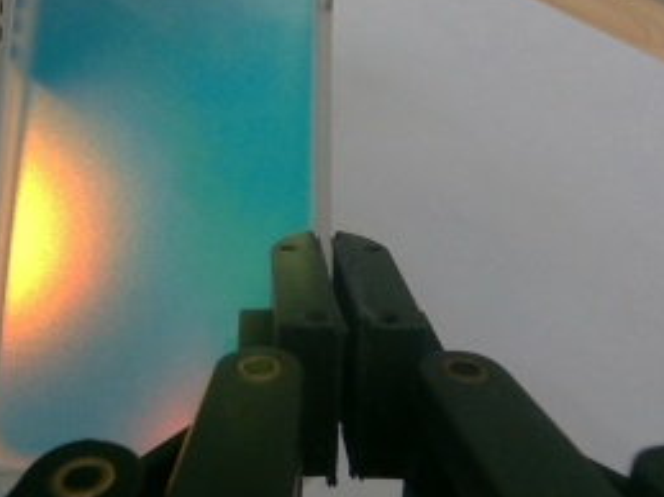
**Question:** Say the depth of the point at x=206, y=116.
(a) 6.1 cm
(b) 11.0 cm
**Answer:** b

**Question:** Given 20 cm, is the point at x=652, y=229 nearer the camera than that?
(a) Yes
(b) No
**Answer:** b

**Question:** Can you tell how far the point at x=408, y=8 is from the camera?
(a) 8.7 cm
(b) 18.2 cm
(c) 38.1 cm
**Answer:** c

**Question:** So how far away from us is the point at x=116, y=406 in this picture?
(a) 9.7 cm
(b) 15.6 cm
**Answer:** a

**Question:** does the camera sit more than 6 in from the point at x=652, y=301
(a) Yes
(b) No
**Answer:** a

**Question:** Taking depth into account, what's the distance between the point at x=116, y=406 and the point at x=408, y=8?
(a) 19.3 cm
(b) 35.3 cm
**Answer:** b

